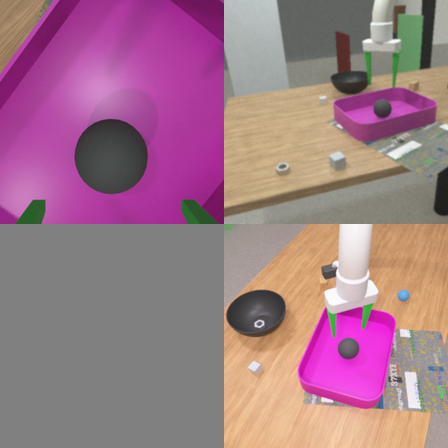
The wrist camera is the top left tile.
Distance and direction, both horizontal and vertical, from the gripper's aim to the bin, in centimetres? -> right: 3.1 centimeters and up: 7.3 centimeters
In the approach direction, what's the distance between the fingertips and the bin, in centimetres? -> about 12.0 centimeters
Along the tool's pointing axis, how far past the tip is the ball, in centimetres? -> about 5.3 centimeters
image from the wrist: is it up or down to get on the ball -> up
